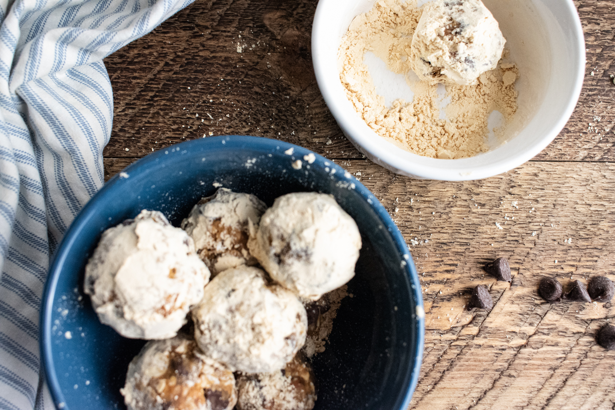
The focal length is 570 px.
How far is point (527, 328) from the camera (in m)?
0.264
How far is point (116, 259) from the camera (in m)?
0.187
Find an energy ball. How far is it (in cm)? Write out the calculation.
Location: (145, 277)
Edge pixels: (136, 337), (155, 211)
Size in pixels = sqrt((155 - 136)^2 + (337 - 211)^2) = 127 px
Actual size ≈ 4.2 cm
Depth = focal length * actual size / size in pixels = 570 * 4.2 / 127 = 18.9 cm
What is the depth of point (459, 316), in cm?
26.0
